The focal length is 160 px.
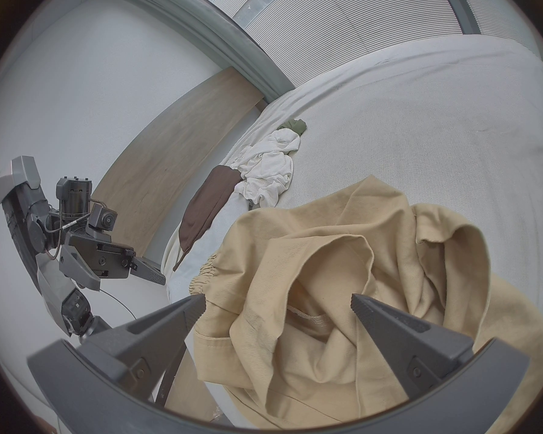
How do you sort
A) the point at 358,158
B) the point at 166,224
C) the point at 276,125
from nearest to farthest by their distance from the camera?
1. the point at 358,158
2. the point at 276,125
3. the point at 166,224

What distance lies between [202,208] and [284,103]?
0.782m

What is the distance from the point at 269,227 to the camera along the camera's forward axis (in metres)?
0.183

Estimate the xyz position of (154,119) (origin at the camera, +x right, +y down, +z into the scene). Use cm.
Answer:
(-66.4, -54.7, 68.1)

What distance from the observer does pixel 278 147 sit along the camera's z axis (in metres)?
0.371

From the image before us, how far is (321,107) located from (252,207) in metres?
0.372

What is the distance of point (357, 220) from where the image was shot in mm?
115

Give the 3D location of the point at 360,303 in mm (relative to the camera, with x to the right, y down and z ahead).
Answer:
(49, 48, 72)

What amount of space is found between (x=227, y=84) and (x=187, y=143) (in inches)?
23.28

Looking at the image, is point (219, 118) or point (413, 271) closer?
point (413, 271)

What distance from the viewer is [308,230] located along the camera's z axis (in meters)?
0.134

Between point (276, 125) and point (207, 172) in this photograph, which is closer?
point (276, 125)

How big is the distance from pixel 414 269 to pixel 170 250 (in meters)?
0.786

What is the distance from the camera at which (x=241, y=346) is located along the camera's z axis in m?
0.098

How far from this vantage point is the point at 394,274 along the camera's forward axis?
8.5cm

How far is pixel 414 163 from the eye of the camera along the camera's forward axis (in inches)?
5.63

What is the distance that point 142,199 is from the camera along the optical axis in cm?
66.6

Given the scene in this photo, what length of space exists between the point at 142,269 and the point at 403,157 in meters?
0.395

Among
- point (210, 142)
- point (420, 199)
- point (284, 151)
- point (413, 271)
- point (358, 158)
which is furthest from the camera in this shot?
point (210, 142)

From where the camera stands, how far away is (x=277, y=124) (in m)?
0.586

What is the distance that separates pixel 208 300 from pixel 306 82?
1.255 metres

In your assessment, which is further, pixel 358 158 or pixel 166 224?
pixel 166 224

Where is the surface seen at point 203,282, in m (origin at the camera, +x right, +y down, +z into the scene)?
(-0.076, 0.072, 0.160)
